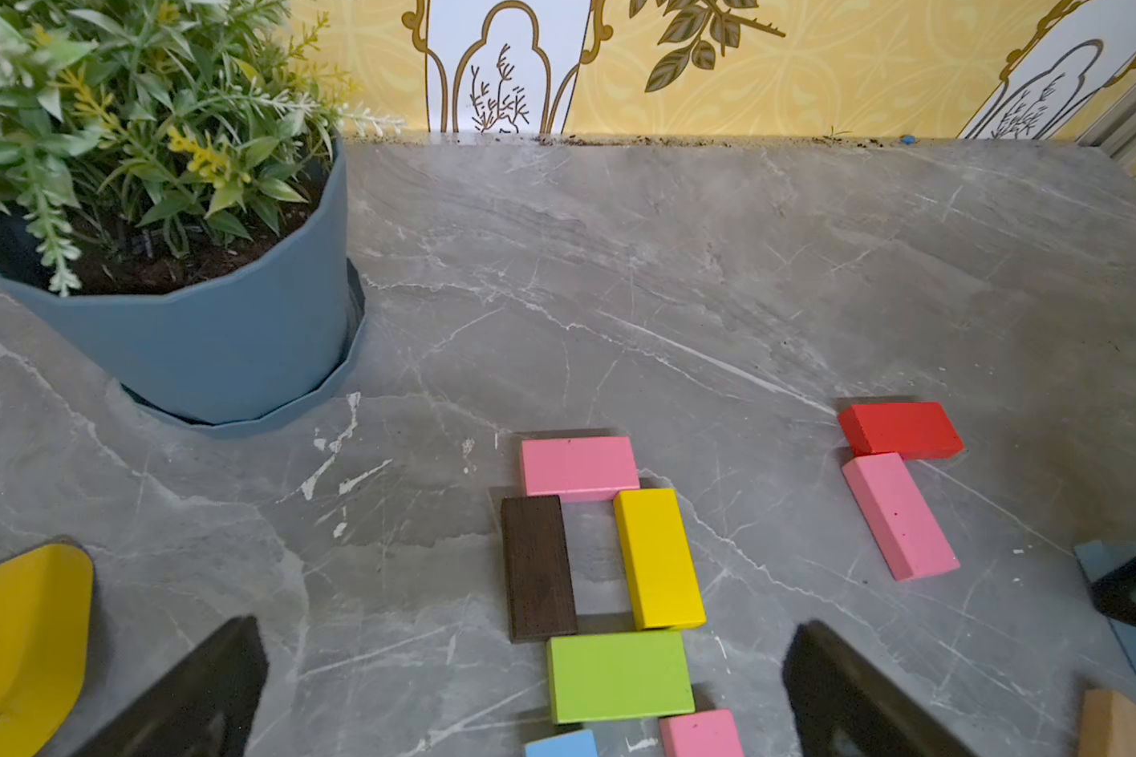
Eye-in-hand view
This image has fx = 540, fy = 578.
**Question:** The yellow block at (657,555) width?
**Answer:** Around 1.3 in, I'd say.

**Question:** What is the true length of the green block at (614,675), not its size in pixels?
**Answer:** I'd put the green block at (614,675) at 2.4 in.

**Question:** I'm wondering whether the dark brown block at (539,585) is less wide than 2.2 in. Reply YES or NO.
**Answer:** YES

